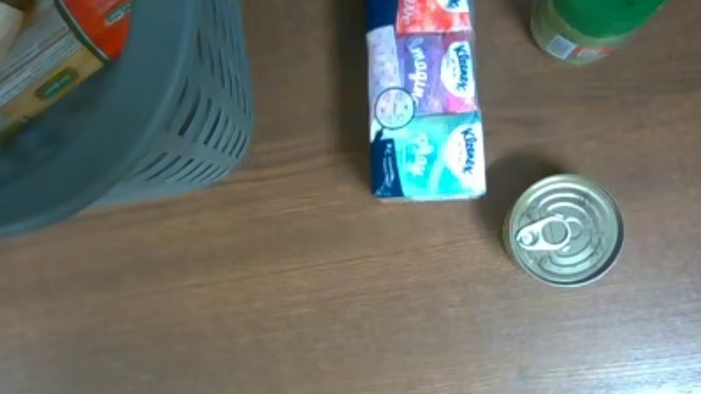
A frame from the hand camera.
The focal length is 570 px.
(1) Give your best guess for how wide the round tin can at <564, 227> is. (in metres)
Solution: It measures about 0.074 meters.
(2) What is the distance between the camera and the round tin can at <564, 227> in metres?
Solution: About 0.385 meters.
